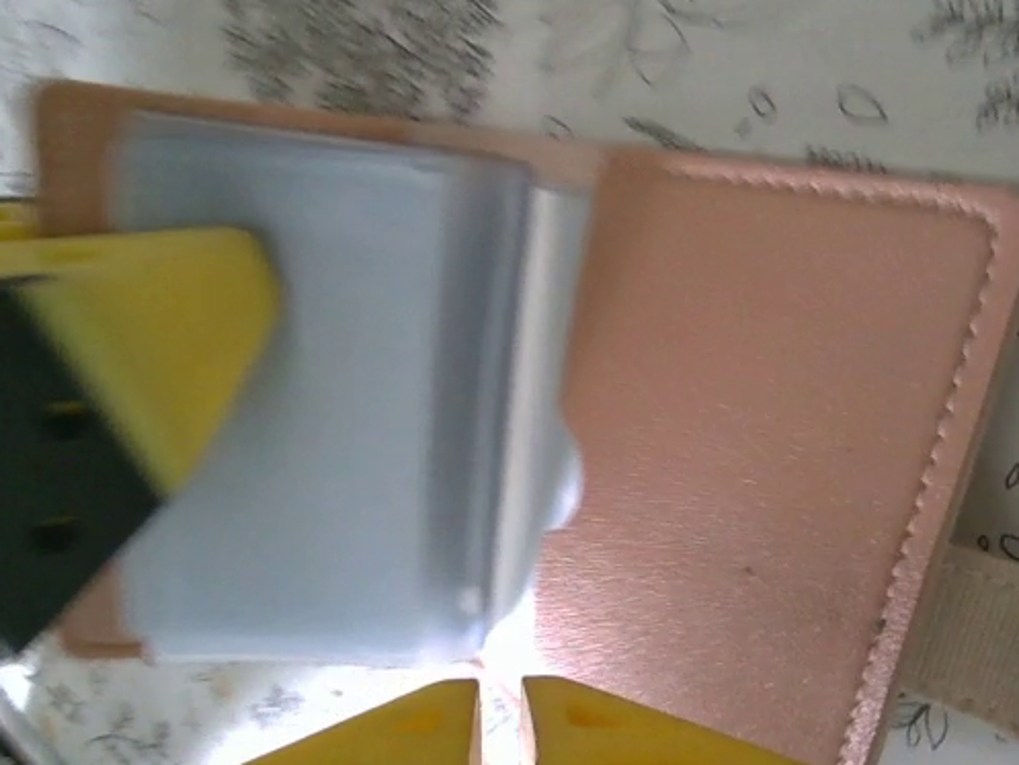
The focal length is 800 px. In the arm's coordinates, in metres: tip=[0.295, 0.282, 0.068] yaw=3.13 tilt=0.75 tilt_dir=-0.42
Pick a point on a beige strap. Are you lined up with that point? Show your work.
Beige strap: at (1015, 649)
Going straight down, the gripper lands at: (676, 602)
Gap right in the picture ≈ 0.045 m
Gap up in the picture ≈ 0.002 m
Picture right, in the arm's axes = (cos(yaw), sin(yaw)) = (cos(3.13), sin(3.13)) = (-1.000, 0.012)
Picture up, in the arm's axes = (-sin(yaw), cos(yaw)) = (-0.012, -1.000)
Move = gap right × picture right + gap up × picture up = 0.045 × (-1.000, 0.012) + 0.002 × (-0.012, -1.000) = (-0.045, -0.001) m
Target = tip + move = (0.295, 0.282) + (-0.045, -0.001) = (0.250, 0.281) m
Distance to move = √((-0.045)² + (-0.001)²) = 0.045 m
Lined up (within 0.02 m)? 0.045 ≥ 0.02, so no
